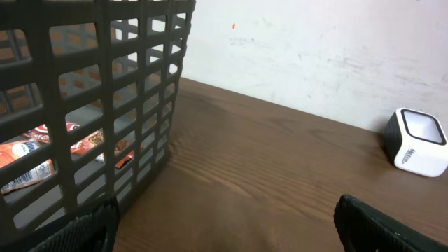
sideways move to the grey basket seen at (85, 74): 8.4 inches left.
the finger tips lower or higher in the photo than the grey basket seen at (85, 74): Lower.
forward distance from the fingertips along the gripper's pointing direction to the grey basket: 10.7 inches.
